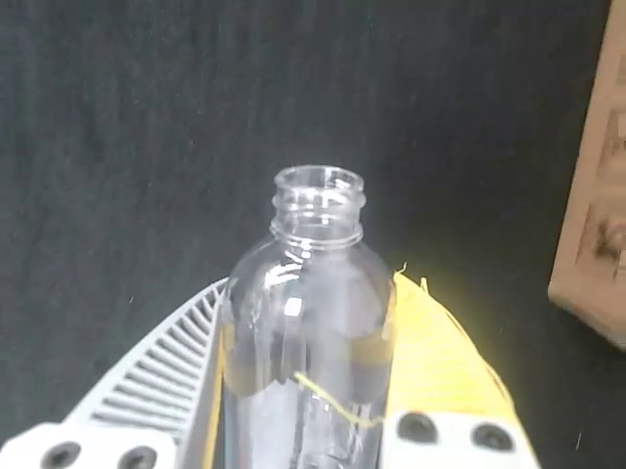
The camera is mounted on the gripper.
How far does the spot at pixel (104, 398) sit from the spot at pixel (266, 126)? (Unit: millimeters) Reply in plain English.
Somewhere around 120 millimeters.
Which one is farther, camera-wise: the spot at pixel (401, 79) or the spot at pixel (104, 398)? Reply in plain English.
The spot at pixel (401, 79).
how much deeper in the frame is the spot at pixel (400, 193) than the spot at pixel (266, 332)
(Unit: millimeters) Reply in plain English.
Roughly 76 millimeters farther from the camera.
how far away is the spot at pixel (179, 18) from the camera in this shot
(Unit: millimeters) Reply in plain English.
173 millimeters from the camera.
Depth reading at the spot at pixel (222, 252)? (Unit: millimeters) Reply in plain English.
Around 185 millimeters.
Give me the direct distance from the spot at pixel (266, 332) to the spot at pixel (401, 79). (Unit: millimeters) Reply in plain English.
About 117 millimeters apart.
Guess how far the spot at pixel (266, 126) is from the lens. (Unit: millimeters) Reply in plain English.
Roughly 177 millimeters from the viewpoint.
